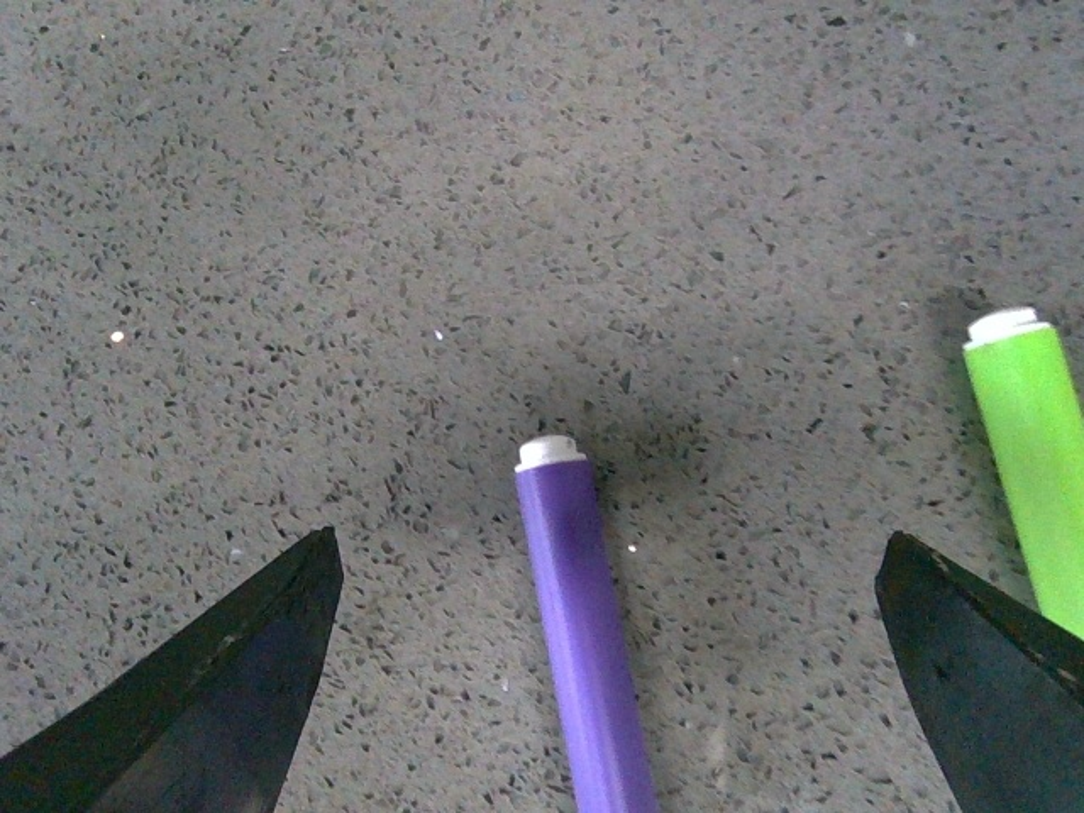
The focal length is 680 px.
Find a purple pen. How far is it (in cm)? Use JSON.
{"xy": [578, 600], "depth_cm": 13.4}
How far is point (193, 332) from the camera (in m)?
0.17
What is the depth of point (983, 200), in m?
0.14
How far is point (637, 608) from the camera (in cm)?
14.3
